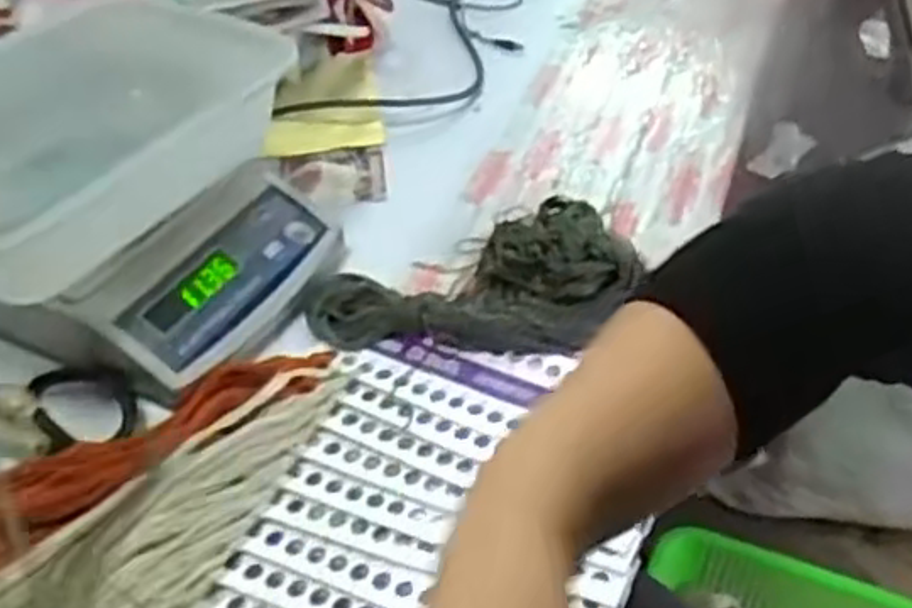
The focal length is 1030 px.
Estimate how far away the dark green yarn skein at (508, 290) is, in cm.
69.7
